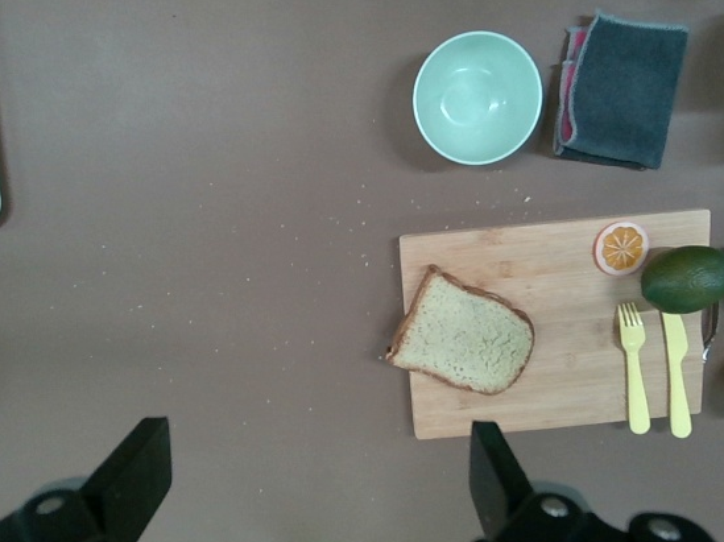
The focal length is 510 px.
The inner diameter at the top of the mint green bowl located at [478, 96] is 109 mm.
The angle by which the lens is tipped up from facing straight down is 14°.
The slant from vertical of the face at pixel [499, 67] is 39°.
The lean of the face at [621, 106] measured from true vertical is 80°.
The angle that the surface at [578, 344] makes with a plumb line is 89°.
